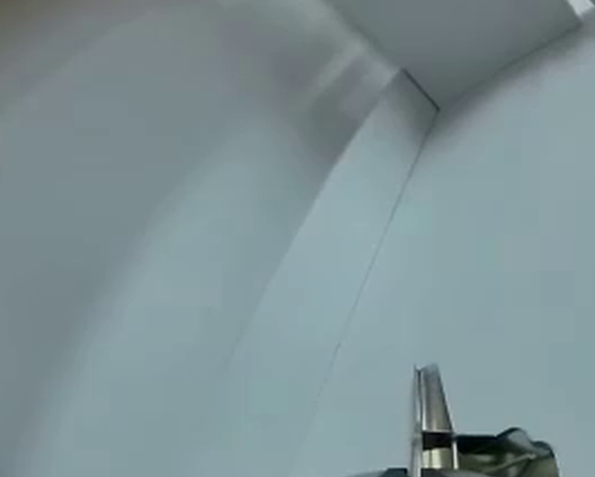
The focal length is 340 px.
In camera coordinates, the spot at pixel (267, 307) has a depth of 267 mm.
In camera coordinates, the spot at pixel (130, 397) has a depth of 281 mm.
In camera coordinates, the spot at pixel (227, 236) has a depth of 374 mm.
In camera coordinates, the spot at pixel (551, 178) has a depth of 180 mm.
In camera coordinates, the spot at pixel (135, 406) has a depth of 279 mm.
